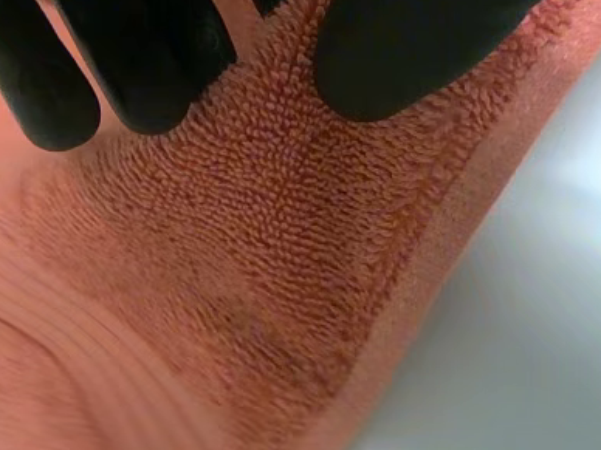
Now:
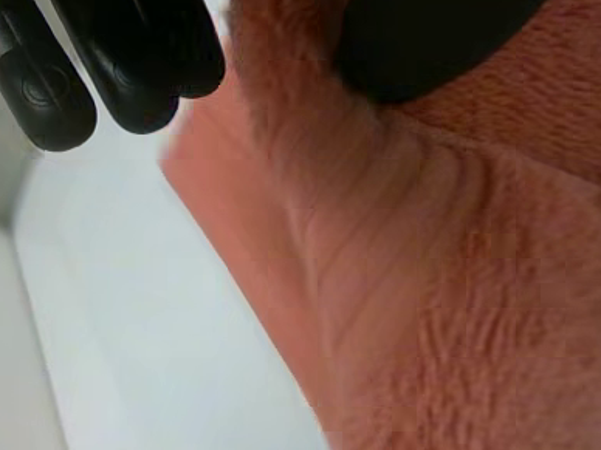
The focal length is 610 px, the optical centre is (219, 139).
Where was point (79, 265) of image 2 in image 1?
out of view
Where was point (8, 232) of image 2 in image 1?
out of view
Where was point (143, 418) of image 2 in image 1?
out of view
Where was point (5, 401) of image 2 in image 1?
out of view
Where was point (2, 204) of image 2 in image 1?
out of view
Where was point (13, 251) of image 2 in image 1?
out of view
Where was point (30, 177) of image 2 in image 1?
out of view
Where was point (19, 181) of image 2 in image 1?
out of view
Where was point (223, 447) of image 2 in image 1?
out of view
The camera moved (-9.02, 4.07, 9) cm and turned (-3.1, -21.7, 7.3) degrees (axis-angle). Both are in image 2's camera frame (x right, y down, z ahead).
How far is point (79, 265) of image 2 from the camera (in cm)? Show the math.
Match in image 1: out of view, so can't triangulate
Depth ≈ 43.7 cm
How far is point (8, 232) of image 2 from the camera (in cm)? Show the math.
Match in image 1: out of view, so can't triangulate
Depth ≈ 61.5 cm
